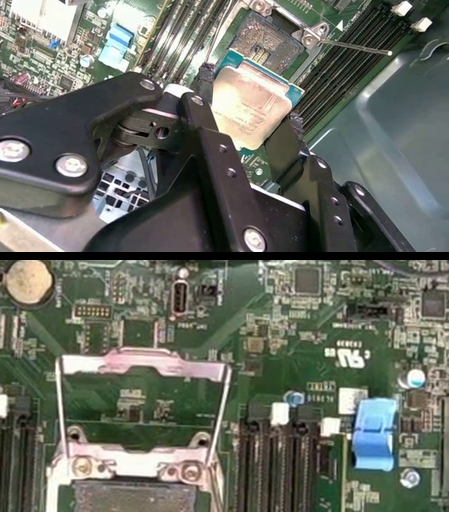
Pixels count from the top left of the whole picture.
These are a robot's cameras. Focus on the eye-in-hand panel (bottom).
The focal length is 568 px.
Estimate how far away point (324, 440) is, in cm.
23.3
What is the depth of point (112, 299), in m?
0.249
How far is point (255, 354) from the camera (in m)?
0.249
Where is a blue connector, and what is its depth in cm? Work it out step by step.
Position in the image: (374, 431)
Opposite edges: (372, 469), (375, 398)
Apparent size = √((375 − 372)² + (469 − 398)²) = 71 px
True size ≈ 3.1 cm
Distance from the camera = focal length × true size ÷ apparent size = 568 × 3.1 ÷ 71 = 24.8 cm
